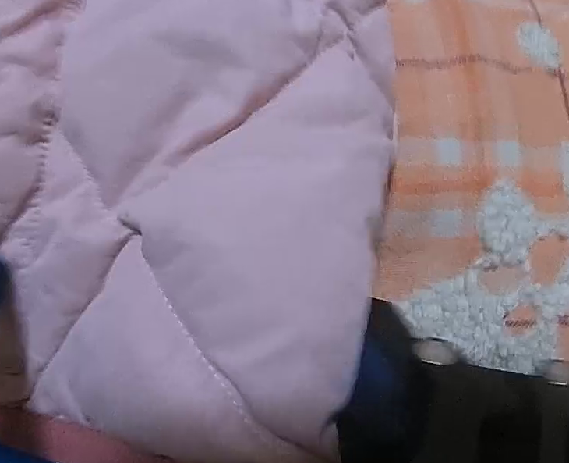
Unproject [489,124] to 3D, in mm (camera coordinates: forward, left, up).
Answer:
(135, -64, 28)

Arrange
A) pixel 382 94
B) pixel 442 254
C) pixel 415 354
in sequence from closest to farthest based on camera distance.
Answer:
1. pixel 415 354
2. pixel 382 94
3. pixel 442 254

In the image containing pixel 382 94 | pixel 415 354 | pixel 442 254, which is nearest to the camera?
pixel 415 354

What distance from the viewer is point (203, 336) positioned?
8.7cm

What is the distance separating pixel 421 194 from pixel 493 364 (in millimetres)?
53

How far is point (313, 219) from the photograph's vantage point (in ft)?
0.298

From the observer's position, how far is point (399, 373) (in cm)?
8.1

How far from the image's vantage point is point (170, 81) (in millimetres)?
101

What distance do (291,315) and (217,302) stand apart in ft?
0.046

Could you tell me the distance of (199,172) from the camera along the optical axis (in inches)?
3.68

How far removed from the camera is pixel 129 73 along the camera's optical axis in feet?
0.334

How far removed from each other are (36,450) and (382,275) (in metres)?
0.097

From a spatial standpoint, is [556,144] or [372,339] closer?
[372,339]

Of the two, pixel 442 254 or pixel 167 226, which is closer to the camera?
pixel 167 226

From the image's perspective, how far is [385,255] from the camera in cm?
12.9

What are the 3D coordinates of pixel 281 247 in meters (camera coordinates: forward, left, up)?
(0.089, 0.000, -0.003)

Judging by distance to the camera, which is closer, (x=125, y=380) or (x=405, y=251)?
(x=125, y=380)

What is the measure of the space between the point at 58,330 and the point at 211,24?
0.261ft

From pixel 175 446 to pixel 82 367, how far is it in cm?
2.6

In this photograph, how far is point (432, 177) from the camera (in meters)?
0.132

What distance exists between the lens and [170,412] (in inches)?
3.32

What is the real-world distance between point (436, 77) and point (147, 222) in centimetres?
9.8

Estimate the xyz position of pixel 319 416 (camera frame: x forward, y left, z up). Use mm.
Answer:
(84, -8, -34)
